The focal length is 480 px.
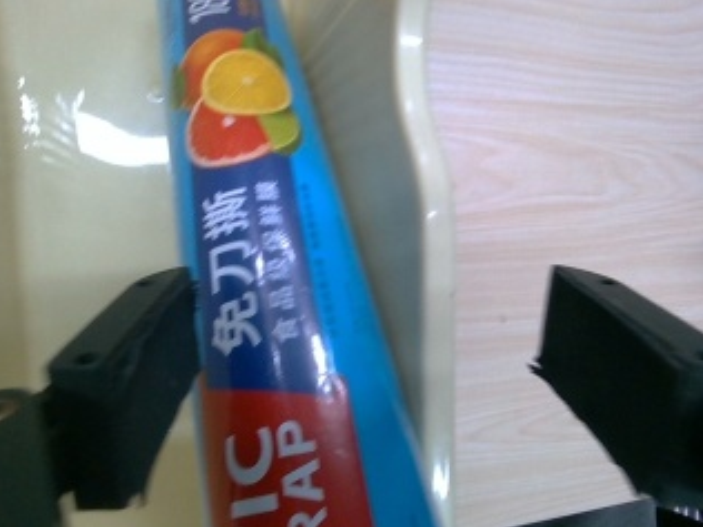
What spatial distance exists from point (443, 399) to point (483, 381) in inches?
8.10

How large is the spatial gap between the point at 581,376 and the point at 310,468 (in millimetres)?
53

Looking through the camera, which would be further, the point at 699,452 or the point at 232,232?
the point at 232,232

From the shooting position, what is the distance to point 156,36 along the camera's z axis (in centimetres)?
24.3

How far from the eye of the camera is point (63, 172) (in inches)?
9.20

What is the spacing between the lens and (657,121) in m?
0.347

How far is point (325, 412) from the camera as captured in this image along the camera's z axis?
0.096 metres

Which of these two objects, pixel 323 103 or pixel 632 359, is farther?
pixel 323 103

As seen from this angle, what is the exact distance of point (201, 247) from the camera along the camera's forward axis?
121 millimetres

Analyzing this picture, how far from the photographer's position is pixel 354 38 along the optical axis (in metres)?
0.163

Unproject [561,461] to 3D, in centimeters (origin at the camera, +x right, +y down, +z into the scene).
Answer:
(14.8, 14.1, 35.0)

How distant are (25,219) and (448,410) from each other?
0.221 metres

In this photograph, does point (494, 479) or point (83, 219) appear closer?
point (83, 219)

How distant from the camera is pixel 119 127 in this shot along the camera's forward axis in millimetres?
241

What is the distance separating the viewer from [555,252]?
330 millimetres

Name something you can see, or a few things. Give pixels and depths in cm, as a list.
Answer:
- roll (281,274): 11.0 cm

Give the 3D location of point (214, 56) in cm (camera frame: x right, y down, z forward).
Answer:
(-4.8, -7.2, 16.4)

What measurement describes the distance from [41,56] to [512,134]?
0.878ft
